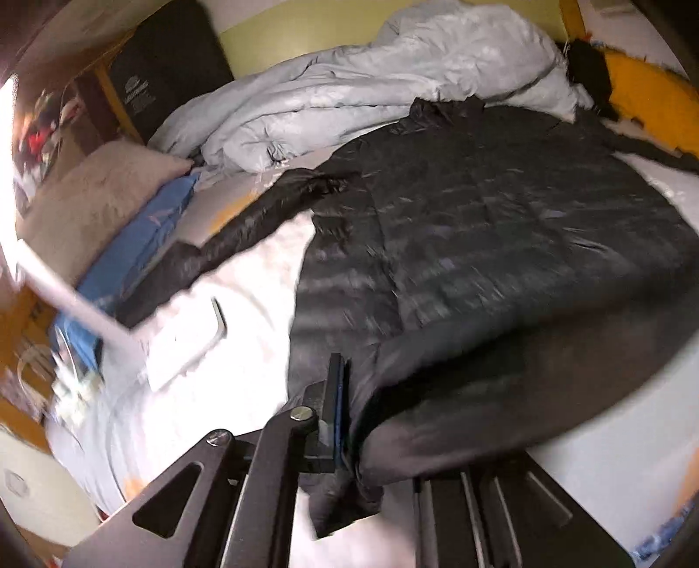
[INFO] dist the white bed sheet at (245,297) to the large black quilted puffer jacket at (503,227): 291 mm.
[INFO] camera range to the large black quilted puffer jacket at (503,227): 229 mm.
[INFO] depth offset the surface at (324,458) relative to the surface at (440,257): -173 mm.
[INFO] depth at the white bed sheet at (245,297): 299 mm.
